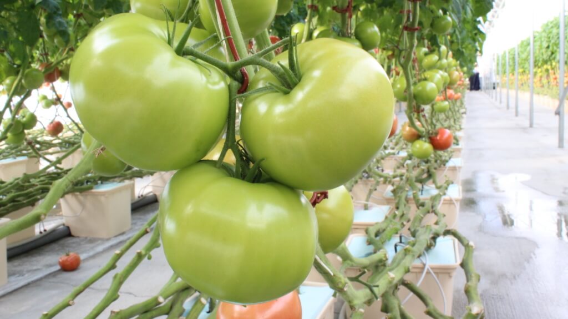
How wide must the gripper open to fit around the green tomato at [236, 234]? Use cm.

Around 8.3 cm across.

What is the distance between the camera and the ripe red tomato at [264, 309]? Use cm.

Close to 76.6 cm.

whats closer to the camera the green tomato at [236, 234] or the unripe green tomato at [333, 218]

It's the green tomato.

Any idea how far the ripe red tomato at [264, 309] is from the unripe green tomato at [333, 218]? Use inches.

Somewhere around 7.7 in.

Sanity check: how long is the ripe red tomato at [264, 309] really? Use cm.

Somewhere around 9.0 cm.

